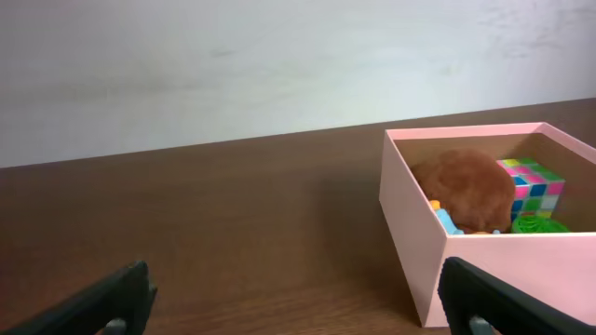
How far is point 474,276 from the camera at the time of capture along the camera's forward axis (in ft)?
0.257

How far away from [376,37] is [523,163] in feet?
1.132

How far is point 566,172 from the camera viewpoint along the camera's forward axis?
324 mm

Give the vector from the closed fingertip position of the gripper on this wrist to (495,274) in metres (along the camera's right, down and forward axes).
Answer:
(0.142, 0.043, 0.120)

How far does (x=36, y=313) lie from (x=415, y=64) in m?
0.680

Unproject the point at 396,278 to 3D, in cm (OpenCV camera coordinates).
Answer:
(9.5, 10.9, 29.7)

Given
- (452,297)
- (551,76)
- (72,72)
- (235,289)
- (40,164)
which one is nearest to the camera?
(452,297)

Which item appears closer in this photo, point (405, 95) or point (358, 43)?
point (358, 43)

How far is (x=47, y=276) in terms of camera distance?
33.1 cm

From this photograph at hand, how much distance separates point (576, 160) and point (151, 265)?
46.9 cm

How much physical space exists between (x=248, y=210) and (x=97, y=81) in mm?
382

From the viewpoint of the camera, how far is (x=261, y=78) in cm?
57.6

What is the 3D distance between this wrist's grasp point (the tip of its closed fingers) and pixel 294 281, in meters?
0.223

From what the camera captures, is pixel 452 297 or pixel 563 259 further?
pixel 563 259

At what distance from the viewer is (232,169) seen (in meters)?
0.517

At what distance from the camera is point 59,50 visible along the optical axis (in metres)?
0.506

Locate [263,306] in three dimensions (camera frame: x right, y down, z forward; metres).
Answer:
(-0.034, 0.129, 0.281)

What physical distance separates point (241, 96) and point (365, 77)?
0.816 ft

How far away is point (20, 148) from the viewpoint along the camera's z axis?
1.876ft

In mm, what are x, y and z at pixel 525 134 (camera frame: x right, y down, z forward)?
(269, -40, 356)

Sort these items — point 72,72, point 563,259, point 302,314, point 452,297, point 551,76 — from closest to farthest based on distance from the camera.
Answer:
point 452,297 → point 563,259 → point 302,314 → point 72,72 → point 551,76

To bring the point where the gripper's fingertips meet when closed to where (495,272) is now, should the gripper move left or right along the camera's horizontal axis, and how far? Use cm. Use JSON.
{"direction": "right", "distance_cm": 14.2}

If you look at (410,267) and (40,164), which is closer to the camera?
(410,267)

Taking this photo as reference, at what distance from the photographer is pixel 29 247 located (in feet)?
1.237

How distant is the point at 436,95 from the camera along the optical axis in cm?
64.5

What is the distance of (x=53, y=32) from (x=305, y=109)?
449mm

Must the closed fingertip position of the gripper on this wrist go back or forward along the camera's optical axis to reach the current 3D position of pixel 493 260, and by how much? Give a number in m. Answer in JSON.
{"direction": "forward", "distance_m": 0.116}
